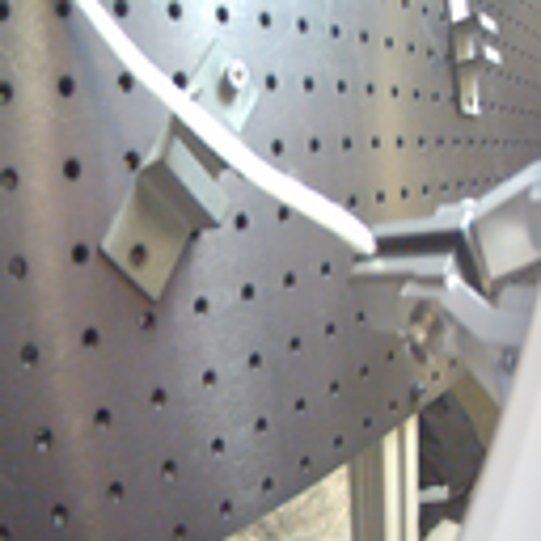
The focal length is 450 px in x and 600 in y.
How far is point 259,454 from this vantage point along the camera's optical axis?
205mm

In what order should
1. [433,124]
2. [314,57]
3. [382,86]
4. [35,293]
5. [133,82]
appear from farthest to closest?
1. [433,124]
2. [382,86]
3. [314,57]
4. [133,82]
5. [35,293]

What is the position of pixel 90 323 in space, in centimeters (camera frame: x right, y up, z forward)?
(-6.9, -1.4, 15.7)

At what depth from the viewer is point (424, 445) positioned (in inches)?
43.73

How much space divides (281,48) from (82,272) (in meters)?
0.124

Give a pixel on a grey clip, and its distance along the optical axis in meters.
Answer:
[179,192], 0.157 meters

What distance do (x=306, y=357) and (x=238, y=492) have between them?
61mm

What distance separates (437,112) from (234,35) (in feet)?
0.544

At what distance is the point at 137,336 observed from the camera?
16.9 cm

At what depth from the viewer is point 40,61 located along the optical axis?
0.142 m

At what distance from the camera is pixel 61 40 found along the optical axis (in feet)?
0.480

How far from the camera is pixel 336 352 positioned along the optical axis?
233 millimetres

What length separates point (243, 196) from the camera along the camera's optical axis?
7.77 inches

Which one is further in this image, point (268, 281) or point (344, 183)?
point (344, 183)

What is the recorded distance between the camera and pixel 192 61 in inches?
7.11

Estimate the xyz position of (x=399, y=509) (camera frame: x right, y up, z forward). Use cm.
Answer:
(9.2, -13.0, 30.0)

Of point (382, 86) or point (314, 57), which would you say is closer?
point (314, 57)

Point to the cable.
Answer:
(276, 179)

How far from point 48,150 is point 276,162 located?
0.344 ft
